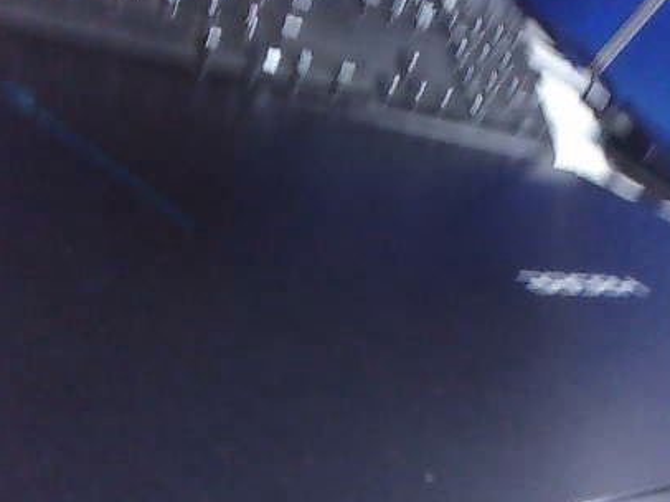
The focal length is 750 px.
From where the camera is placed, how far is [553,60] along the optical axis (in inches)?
23.20

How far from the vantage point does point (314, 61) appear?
36.1 centimetres

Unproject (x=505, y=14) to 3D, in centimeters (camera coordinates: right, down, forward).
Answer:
(11.0, -15.3, 48.3)

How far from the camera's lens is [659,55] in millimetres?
764

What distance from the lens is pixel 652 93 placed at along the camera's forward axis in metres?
0.770

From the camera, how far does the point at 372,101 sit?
1.234 ft

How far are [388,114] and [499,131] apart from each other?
3.27 inches

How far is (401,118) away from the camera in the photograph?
385mm

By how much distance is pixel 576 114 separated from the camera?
1.760 feet

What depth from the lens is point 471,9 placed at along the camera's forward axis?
46.2cm

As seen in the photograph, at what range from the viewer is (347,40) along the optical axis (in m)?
0.381

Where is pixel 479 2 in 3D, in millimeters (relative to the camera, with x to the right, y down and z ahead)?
(91, -156, 471)

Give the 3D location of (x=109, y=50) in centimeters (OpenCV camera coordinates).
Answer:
(-8.6, -7.6, 29.5)
